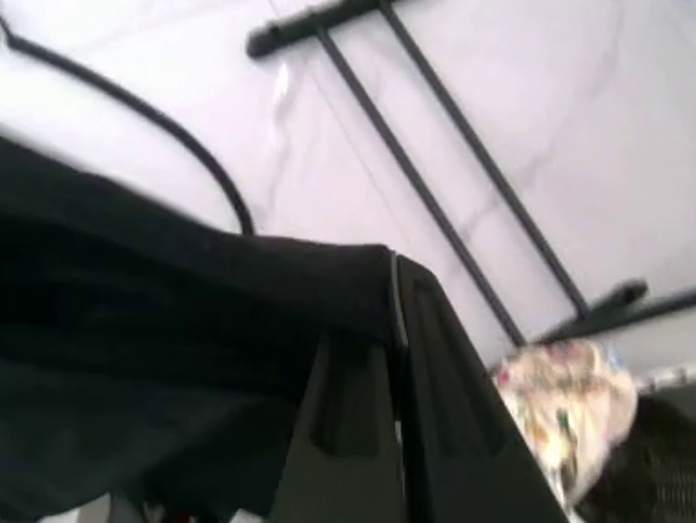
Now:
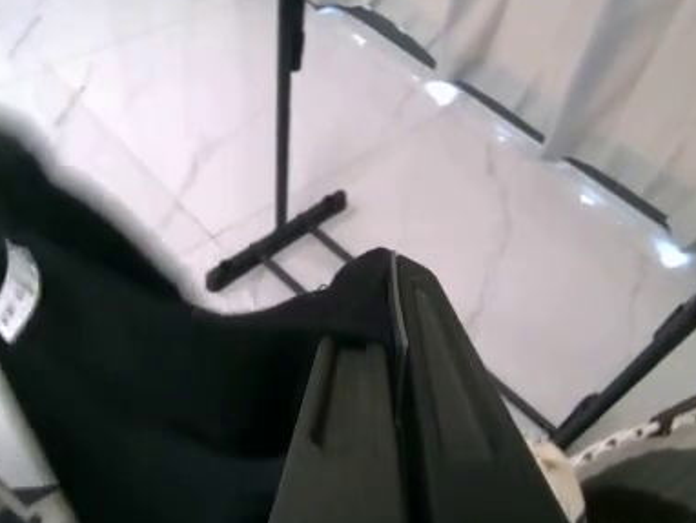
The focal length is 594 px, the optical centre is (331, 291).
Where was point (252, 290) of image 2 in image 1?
[298, 71]
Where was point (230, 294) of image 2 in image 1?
[273, 68]
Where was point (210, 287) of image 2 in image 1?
[251, 52]
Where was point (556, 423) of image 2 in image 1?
[588, 300]
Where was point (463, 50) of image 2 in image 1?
out of view
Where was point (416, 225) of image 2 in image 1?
[506, 34]
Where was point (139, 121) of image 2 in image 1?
out of view
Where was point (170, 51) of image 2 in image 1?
out of view
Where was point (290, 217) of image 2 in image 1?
out of view
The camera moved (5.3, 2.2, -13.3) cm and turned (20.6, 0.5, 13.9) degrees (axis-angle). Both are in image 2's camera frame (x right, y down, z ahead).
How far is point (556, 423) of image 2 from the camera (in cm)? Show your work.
Match in image 1: (588, 300)
Lens distortion: small
With the camera's turn undone = (588, 300) rotated by (-20.6, -0.5, -13.9) degrees = (616, 454)
Parallax in x = 616 − 556 = 60 px
Pixels from centre = 616 − 331 = 285 px
Depth = (focal length × move right − pixels from centre × move ahead) / parallax = (594 × 5.3 − 285 × (-13.3)) / 60 = (3148.2 − (-3790.5)) / 60 = 6938.7 / 60 = 115.6 cm
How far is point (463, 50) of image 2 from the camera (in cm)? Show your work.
Match in image 1: out of view, so can't triangulate
Depth by eye ≈ 164.8 cm
